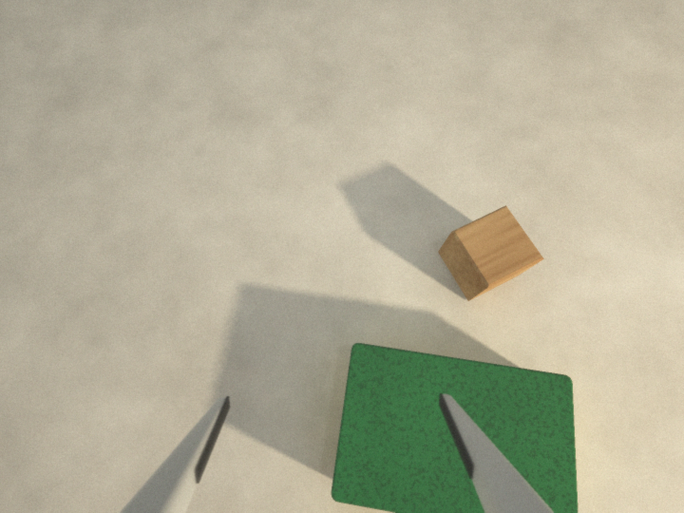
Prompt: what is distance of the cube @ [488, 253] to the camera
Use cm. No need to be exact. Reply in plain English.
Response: It's roughly 21 centimeters from the lens.

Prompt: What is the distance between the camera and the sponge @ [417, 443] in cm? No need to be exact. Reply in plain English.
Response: Estimated at 18 centimeters.

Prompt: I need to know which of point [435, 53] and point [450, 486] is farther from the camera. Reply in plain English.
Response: Point [435, 53], by depth.

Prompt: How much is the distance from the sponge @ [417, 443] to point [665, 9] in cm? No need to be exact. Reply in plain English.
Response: 40 centimeters

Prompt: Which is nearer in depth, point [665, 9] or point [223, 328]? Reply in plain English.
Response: Pretty sure it's point [223, 328].

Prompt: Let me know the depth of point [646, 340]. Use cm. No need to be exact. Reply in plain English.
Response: It's 22 centimeters away.

